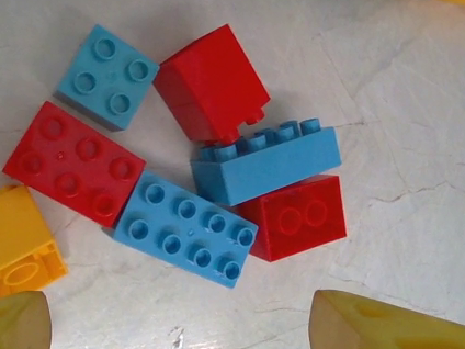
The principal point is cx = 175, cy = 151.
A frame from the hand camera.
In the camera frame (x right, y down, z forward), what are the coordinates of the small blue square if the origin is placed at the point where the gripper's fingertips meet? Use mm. (-28, -65, 80)
